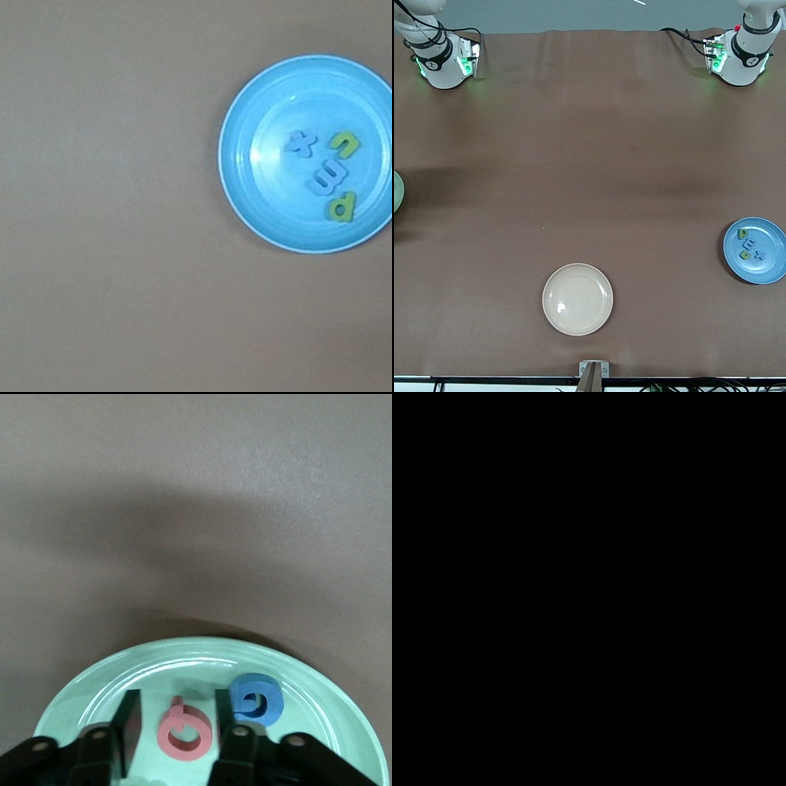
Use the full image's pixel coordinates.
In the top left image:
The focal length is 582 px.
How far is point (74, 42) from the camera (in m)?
0.608
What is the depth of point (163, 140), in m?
0.617
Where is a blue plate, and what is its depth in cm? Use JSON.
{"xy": [244, 187], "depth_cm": 60.6}
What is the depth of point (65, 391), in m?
0.653
